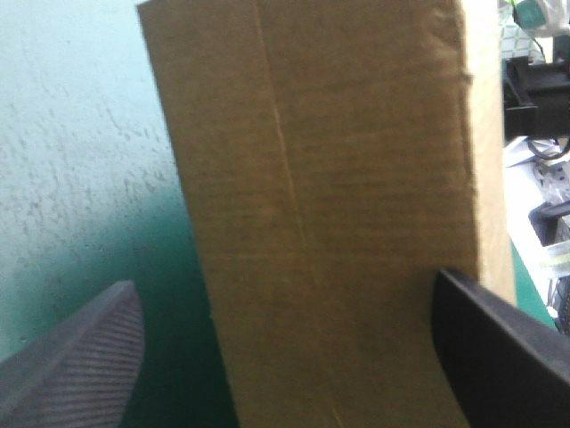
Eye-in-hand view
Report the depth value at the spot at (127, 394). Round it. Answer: Around 11 centimeters.
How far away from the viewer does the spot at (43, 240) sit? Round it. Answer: Looks like 32 centimeters.
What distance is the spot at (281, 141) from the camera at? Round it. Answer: Close to 13 centimeters.
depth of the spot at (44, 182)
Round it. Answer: It's about 34 centimeters away.
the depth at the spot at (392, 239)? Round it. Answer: Roughly 12 centimeters from the viewpoint.
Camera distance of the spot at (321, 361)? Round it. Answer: Somewhere near 15 centimeters.
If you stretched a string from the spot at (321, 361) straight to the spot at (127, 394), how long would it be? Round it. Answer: They're about 6 centimeters apart.
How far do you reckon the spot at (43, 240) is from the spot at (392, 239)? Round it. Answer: About 28 centimeters.
